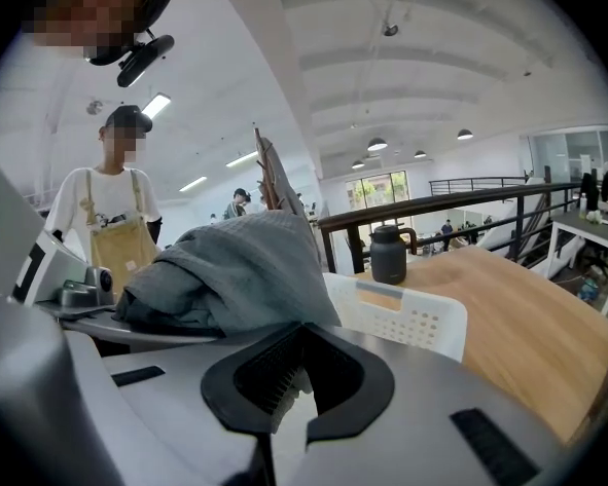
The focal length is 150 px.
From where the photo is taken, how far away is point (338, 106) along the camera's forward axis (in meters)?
3.128

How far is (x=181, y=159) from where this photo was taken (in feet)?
11.444

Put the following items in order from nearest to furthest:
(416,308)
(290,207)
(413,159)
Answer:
(416,308)
(290,207)
(413,159)

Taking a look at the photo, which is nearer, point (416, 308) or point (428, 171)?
point (416, 308)

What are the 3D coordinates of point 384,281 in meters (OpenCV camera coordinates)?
(0.288, 0.136, 0.510)

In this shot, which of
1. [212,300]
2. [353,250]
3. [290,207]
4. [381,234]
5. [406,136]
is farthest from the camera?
[406,136]

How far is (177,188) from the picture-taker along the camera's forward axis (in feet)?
15.256

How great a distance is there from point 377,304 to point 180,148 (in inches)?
198.39

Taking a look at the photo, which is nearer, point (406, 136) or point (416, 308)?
point (416, 308)

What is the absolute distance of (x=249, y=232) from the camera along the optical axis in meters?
0.113

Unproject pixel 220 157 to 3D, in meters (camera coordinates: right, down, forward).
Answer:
(-2.651, -2.731, 4.229)

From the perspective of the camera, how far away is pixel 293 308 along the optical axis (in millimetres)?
107

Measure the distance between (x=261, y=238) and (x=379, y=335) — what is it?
0.845ft

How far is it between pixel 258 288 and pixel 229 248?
0.119 feet

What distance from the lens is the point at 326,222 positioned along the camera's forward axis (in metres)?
0.761

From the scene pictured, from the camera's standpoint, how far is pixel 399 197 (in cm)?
580.1

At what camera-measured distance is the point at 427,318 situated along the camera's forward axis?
6.37 inches

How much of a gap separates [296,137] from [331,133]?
3.761ft

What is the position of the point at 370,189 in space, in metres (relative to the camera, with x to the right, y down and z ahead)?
(2.796, -2.245, 6.002)

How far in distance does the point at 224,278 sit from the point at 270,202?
977mm

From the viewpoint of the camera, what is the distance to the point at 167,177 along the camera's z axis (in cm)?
390.0

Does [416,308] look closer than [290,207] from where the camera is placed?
Yes

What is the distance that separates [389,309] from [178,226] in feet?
21.037
